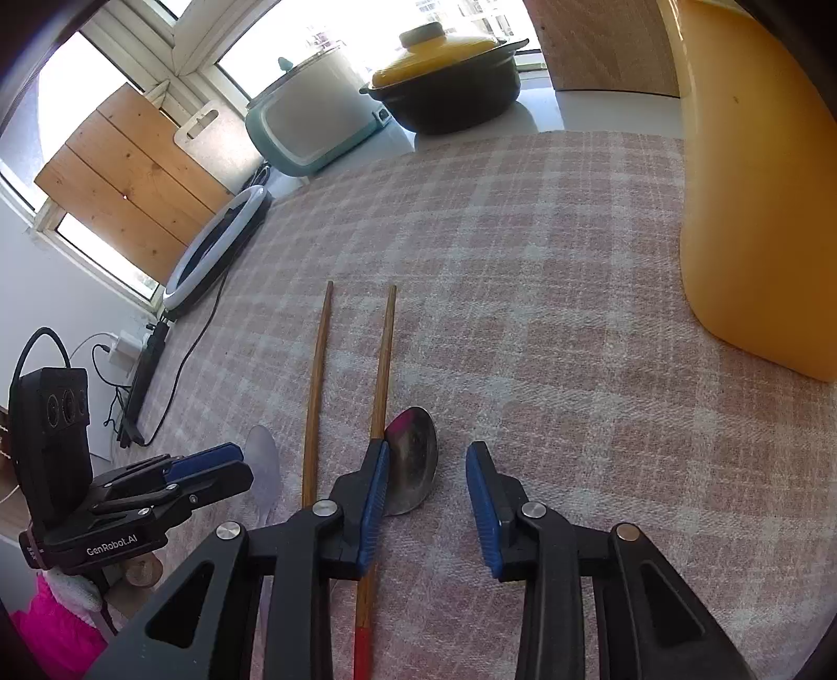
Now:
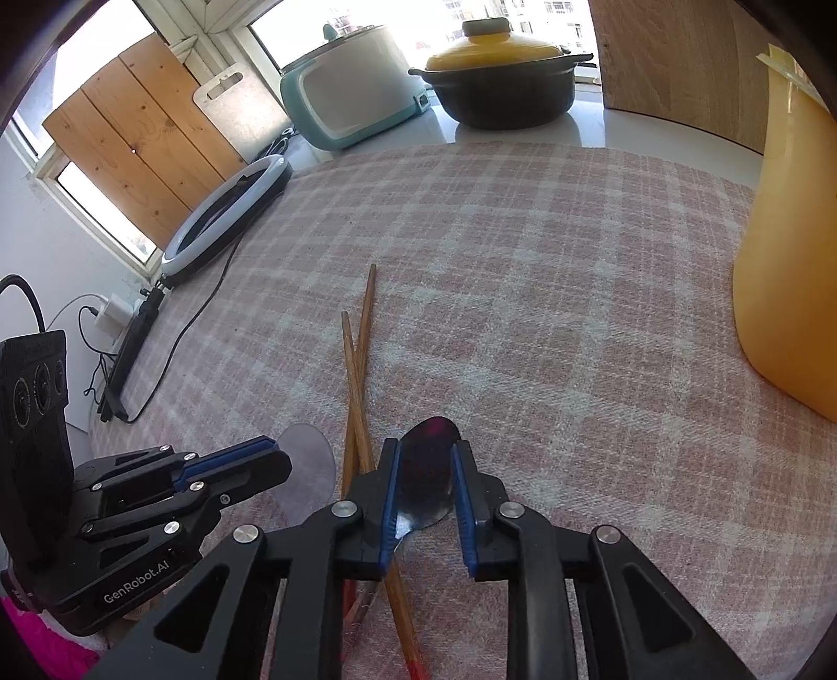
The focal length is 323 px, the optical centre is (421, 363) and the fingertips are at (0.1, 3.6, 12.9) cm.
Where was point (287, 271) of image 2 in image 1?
[265, 296]
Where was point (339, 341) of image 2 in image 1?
[303, 354]
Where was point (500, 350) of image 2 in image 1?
[430, 346]
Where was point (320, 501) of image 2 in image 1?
[290, 494]
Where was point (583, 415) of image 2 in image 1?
[506, 400]
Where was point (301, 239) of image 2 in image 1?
[277, 265]
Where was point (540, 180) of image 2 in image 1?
[479, 176]
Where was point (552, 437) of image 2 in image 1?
[475, 423]
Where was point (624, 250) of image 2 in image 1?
[556, 231]
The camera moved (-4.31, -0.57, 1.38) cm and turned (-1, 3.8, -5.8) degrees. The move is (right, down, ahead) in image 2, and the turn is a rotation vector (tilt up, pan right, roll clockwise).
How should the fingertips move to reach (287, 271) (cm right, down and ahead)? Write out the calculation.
Match in image 1: (265, 296)
Lens distortion: too large to triangulate
Depth by eye ≈ 24.8 cm
Right of the camera ≈ -11.3 cm
Down from the camera ≈ -7.8 cm
From the fingertips = (right, down, depth) - fingertips = (-11.3, -7.8, 24.8) - (0.1, 3.6, 12.9) = (-11.4, -11.4, 11.9) cm
Is that point where the fingertips would close? no
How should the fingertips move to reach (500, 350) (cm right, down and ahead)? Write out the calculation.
Match in image 1: (430, 346)
Lens distortion: small
Corrected for the turn = (430, 346) rotated by (1, -3.8, 5.8) degrees = (411, 340)
Parallax in x = 411 - 500 = -89 px
Pixels from centre = 411 - 421 = -10 px
Depth = (focal length · move right - pixels from centre · move ahead) / parallax = (323 · (-4.31) - (-10) · 1.38) / (-89) = (-1392.13 - (-13.8)) / (-89) = -1378.33 / (-89) = 15.5 cm
Right of the camera = (x - centre x) · depth / focal length = (500 - 421) · 15.5 / 323 = 3.8 cm
Down from the camera = (y - centre y) · depth / focal length = (350 - 363) · 15.5 / 323 = -0.6 cm
From the fingertips = (right, down, depth) - fingertips = (3.8, -0.6, 15.5) - (0.1, 3.6, 12.9) = (3.7, -4.2, 2.6) cm
Is that point where the fingertips would close? no
